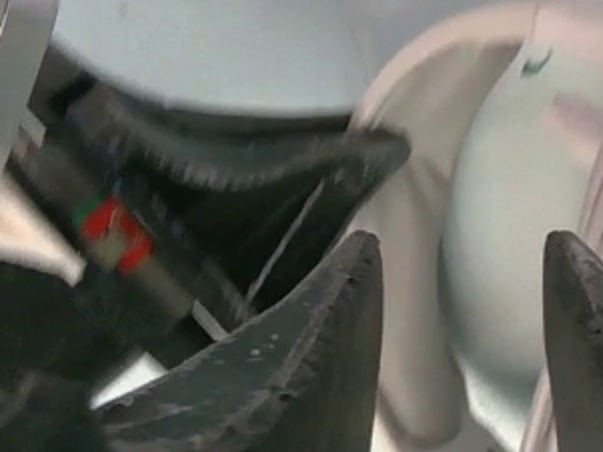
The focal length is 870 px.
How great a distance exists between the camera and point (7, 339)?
0.223 m

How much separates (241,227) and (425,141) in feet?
0.263

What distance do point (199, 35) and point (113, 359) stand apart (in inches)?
7.38

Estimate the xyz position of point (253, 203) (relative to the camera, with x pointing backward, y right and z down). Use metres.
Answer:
(-0.249, -0.012, -0.007)

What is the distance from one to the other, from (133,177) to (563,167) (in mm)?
149

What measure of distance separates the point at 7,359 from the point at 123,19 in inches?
8.72

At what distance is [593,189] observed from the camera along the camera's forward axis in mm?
186

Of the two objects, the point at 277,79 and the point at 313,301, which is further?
the point at 277,79

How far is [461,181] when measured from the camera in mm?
312

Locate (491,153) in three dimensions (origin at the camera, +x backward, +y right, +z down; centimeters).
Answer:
(-30.2, 6.8, -2.6)

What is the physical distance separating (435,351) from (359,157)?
86mm

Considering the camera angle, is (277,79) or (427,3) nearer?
(427,3)

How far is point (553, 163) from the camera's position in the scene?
0.942 ft

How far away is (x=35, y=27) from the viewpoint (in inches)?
6.43

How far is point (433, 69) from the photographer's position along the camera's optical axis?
0.266m

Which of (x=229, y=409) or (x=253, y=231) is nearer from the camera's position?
(x=229, y=409)

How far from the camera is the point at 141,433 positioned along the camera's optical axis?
2.90 inches

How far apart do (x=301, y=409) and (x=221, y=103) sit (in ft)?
0.954

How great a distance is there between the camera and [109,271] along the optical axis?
201 millimetres

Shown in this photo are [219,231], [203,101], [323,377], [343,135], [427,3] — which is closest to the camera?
[323,377]

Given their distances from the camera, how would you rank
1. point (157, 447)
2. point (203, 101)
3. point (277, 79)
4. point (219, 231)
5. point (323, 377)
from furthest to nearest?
1. point (203, 101)
2. point (277, 79)
3. point (219, 231)
4. point (323, 377)
5. point (157, 447)

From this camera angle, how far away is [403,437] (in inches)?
11.93

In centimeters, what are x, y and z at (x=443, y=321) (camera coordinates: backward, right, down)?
(-32.8, 5.5, 3.6)
